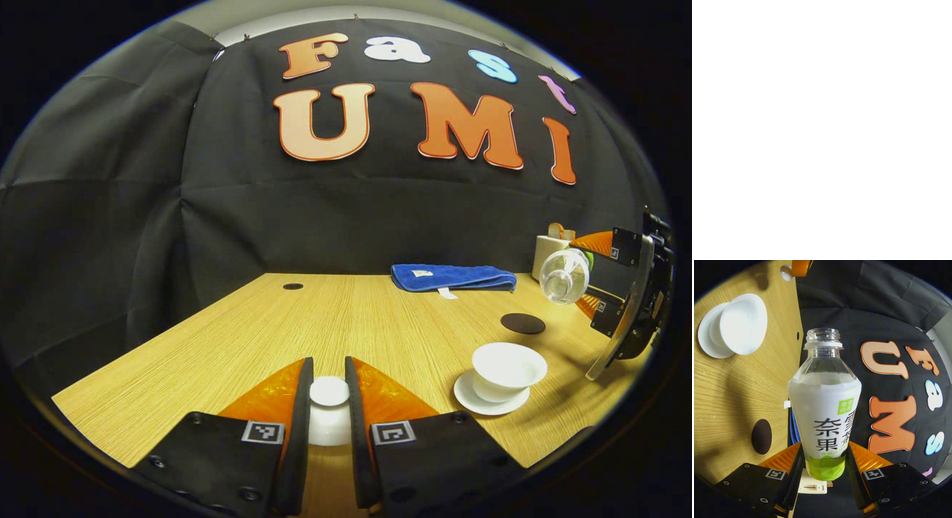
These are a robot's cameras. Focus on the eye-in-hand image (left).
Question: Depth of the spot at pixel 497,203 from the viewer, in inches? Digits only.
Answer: 22.5

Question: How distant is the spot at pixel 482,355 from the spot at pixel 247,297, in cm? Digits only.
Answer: 51.0

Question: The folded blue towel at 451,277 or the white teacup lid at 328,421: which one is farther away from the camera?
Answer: folded blue towel

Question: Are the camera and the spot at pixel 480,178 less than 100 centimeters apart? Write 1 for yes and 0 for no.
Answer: 1

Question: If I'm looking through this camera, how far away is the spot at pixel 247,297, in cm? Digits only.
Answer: 52.2

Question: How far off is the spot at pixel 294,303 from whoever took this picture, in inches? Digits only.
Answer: 19.9

